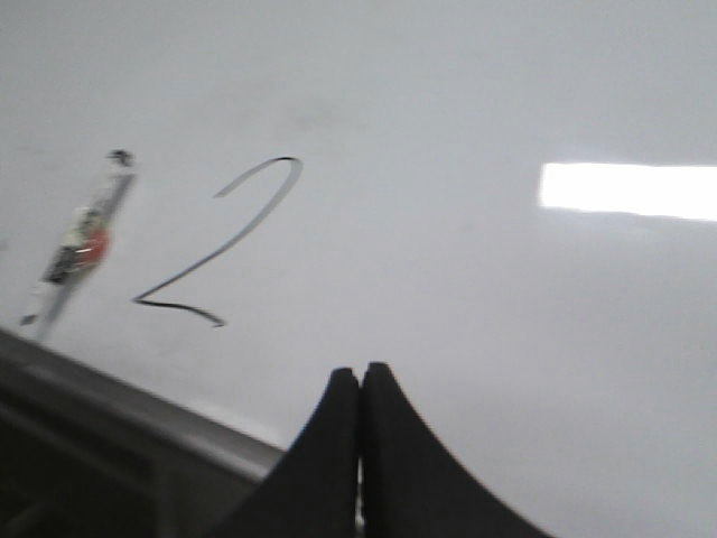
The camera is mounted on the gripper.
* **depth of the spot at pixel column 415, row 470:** 3.0 in
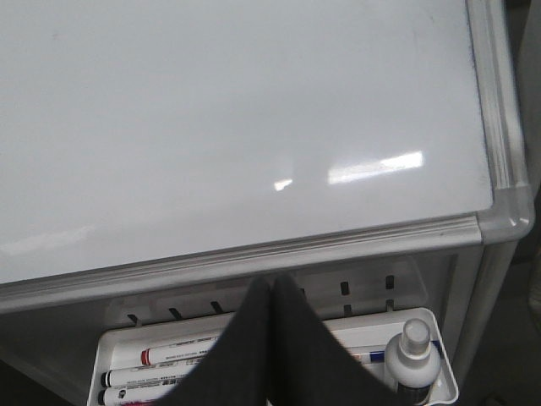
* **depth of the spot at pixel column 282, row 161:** 9.9 in
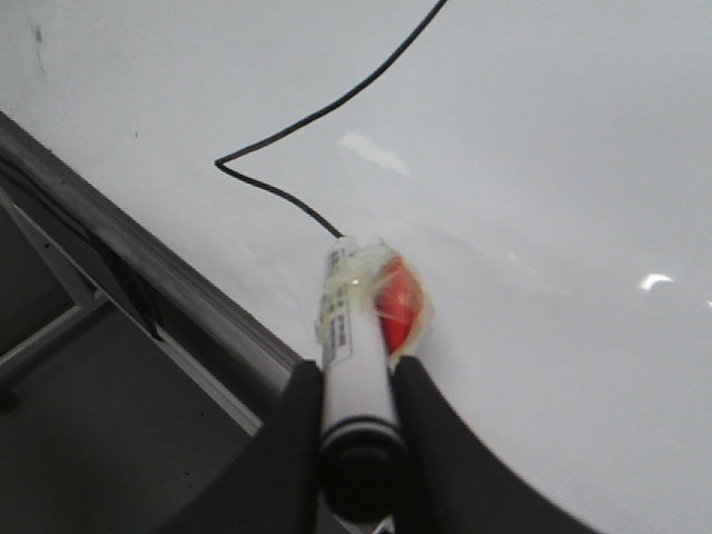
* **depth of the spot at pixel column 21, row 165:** 12.6 in
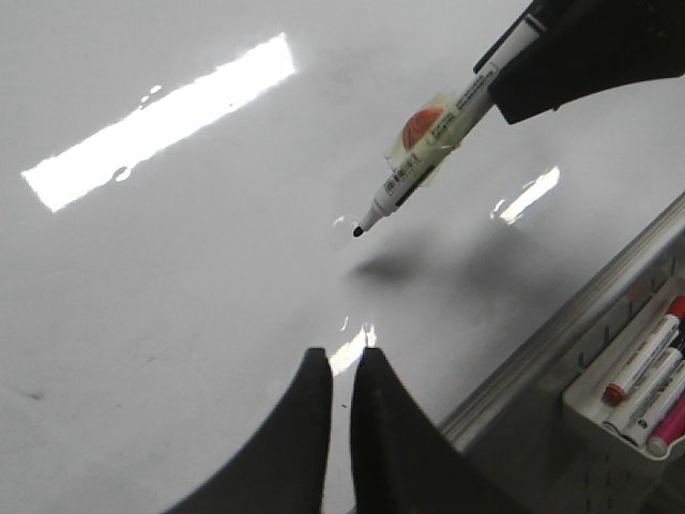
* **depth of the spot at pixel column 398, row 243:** 12.5 in
